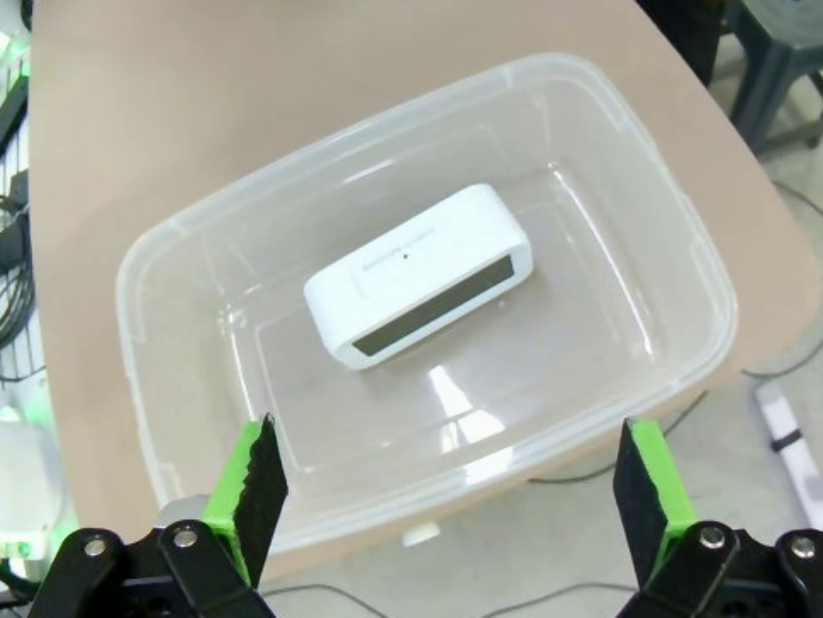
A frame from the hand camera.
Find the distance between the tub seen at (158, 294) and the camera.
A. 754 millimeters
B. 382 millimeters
B
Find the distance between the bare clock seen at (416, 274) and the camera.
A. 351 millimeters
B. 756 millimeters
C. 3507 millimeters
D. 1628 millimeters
A
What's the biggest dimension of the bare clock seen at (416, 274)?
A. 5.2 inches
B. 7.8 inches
A
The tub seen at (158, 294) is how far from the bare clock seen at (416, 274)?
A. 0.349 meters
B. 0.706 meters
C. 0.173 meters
C
